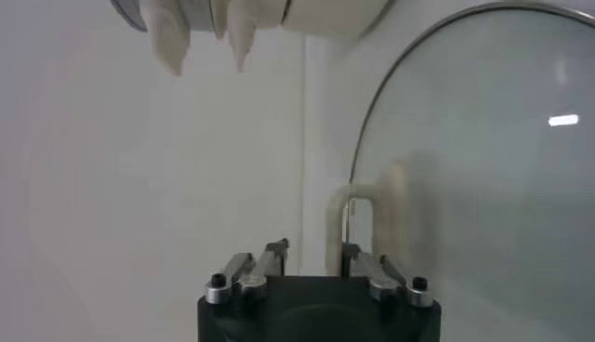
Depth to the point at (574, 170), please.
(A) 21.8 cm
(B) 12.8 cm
B
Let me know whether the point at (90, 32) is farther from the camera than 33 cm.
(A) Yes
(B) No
A
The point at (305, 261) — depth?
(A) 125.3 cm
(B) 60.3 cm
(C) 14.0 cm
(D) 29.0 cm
B
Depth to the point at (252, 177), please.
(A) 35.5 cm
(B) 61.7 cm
B
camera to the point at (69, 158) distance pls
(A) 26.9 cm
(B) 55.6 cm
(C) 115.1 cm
B
